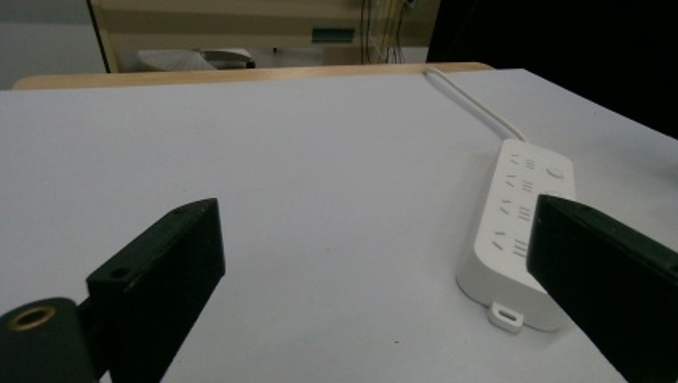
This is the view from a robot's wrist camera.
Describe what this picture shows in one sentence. A white power strip with a cable lies on a white tabletop, seen between the two dark jaws of a gripper.
Tell me if the strip @ <518, 216> is nearer to the camera than 11 cm. (Y/N) N
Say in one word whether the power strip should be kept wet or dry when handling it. Dry
Tell me: the spot at pixel <91, 256> or the spot at pixel <152, 304>, which is nearer the camera? Answer in a sentence. The spot at pixel <152, 304> is closer.
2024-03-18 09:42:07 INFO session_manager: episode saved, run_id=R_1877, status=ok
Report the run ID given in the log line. R_1877
